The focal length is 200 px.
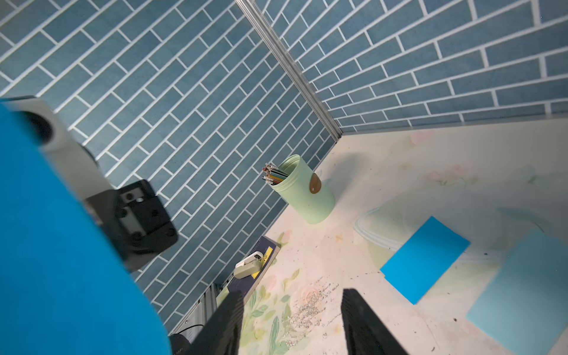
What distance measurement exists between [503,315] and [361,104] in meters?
0.56

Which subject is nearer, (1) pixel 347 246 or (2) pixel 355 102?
(1) pixel 347 246

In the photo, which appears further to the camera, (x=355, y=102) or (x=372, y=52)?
(x=355, y=102)

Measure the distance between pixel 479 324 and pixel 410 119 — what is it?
468mm

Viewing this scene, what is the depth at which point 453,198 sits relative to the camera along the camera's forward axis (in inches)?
13.65

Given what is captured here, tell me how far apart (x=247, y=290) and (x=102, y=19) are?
0.75m

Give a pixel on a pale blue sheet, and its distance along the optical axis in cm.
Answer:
(522, 292), 22.9 cm

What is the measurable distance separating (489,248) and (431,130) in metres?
0.29

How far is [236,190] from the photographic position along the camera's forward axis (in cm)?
71.7

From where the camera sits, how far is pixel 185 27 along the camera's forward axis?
577 millimetres

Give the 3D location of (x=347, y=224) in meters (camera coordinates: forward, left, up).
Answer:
(0.471, -0.144, -0.090)

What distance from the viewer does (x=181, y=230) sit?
0.66 meters

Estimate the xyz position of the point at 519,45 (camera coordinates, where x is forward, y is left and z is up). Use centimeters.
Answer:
(31.3, -36.5, 20.4)

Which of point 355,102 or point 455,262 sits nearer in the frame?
point 455,262

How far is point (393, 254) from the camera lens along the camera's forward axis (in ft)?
1.17

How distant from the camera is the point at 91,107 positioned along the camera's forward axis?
0.52 metres

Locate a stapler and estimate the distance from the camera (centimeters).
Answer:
(248, 264), 57.6 centimeters

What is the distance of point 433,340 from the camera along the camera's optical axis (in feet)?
0.83

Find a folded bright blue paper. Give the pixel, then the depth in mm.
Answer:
(425, 259), 306 mm

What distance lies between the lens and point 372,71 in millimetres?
526
